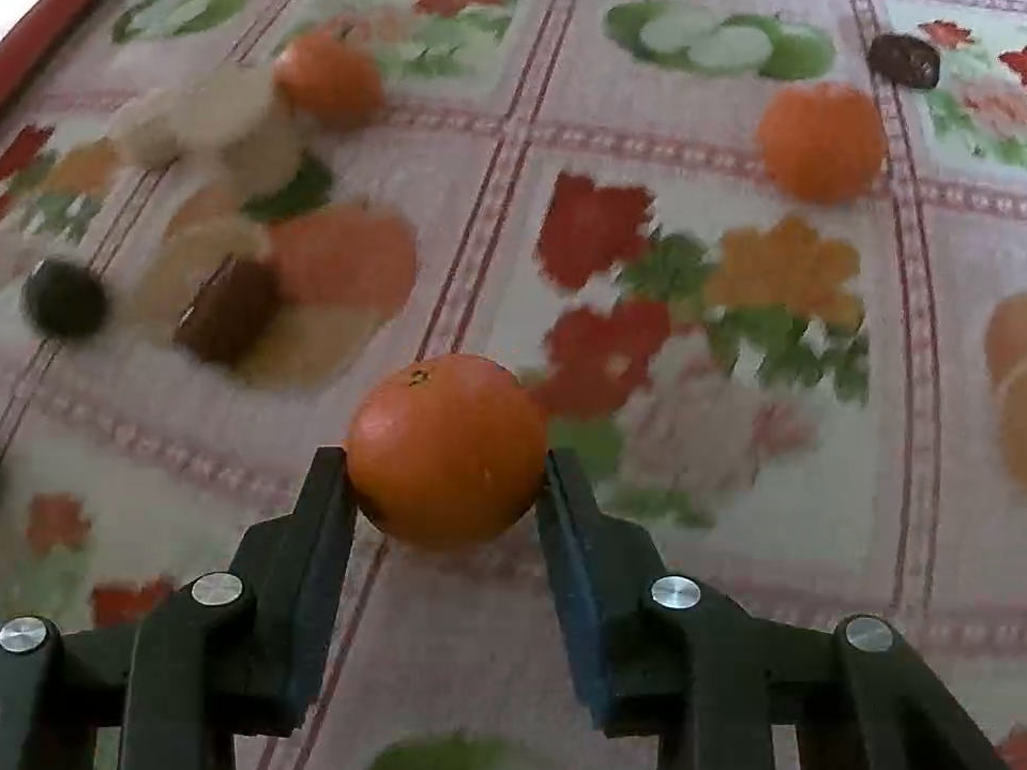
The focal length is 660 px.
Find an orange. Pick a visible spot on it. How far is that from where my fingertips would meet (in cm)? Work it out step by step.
Where the fingertips would meet: pixel (443, 477), depth ≈ 12.9 cm
Orange: pixel (446, 440), depth ≈ 10.4 cm
Ahead = object depth − fingertip depth = 10.4 − 12.9 = -2.5 cm
Right of the fingertips ≈ 0.0 cm
Down from the fingertips ≈ -1.3 cm
Total distance = √(ahead² + right² + down²) = √((-2.5)² + 0.0² + (-1.3)²) = 2.8 cm
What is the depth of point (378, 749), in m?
0.11
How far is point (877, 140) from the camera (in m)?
0.14
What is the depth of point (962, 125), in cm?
16.2
